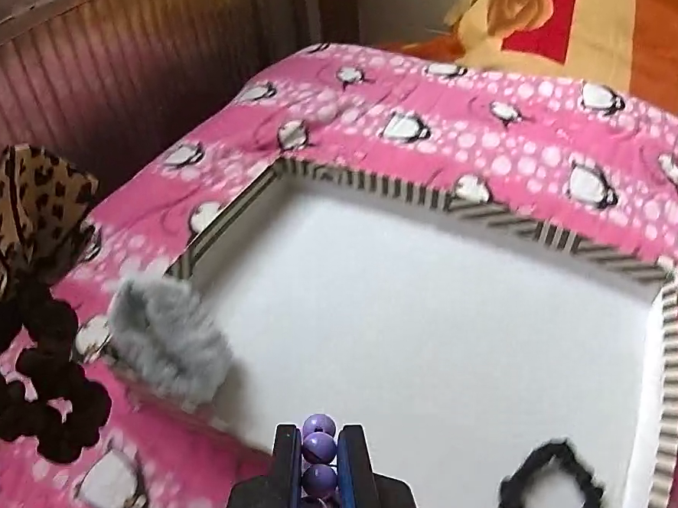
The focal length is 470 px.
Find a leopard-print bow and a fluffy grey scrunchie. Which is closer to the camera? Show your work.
Leopard-print bow: at (42, 200), depth ≈ 16.9 cm
Fluffy grey scrunchie: at (165, 334), depth ≈ 24.9 cm
Compare the depths: 16.9 < 24.9
Answer: leopard-print bow
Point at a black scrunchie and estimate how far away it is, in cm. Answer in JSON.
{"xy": [556, 452], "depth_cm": 22.4}
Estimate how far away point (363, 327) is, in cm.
30.6
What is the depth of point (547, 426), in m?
0.25
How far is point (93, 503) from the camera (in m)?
0.25
